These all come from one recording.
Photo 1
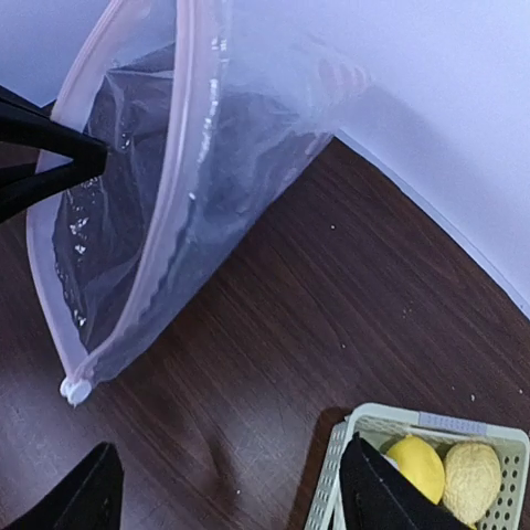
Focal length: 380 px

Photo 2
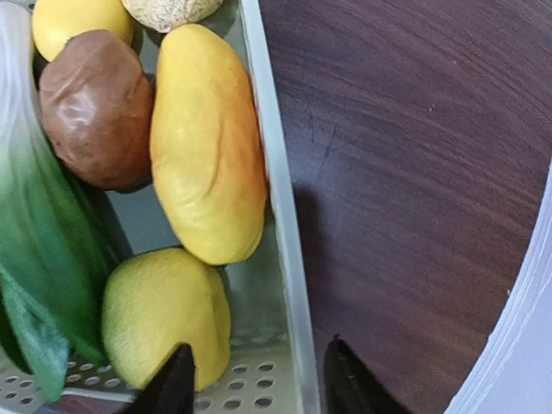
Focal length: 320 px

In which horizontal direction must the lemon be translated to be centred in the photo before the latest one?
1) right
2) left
2

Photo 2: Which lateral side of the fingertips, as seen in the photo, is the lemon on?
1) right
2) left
2

